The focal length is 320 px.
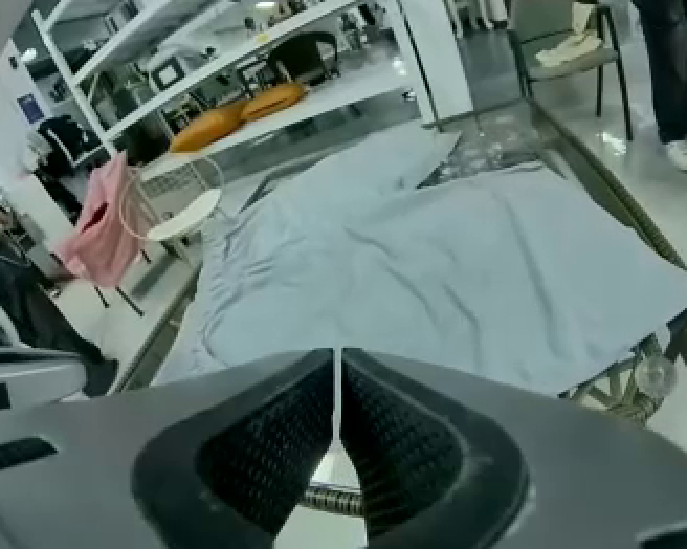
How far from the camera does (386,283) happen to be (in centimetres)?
33.7

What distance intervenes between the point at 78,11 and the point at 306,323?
246.9 cm

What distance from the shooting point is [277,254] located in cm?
45.8

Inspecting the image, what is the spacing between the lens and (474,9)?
2.690 metres

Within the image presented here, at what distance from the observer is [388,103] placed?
1.935 metres

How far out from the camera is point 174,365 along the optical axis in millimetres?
351

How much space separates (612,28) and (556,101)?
0.740 meters

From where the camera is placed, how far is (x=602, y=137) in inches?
49.42

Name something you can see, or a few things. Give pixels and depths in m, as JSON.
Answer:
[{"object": "pants", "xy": [440, 256], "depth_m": 0.330}]

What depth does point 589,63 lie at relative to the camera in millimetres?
991

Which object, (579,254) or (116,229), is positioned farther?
(116,229)

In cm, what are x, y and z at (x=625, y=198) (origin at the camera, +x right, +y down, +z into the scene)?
(29.9, -6.4, 26.4)

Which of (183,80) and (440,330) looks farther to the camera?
(183,80)

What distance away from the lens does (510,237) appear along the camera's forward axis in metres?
0.304

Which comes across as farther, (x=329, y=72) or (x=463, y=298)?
(x=329, y=72)

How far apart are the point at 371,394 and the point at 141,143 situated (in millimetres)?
5376

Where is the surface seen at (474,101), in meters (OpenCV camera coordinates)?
(0.847, -1.057, 1.709)

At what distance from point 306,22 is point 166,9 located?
0.827 meters
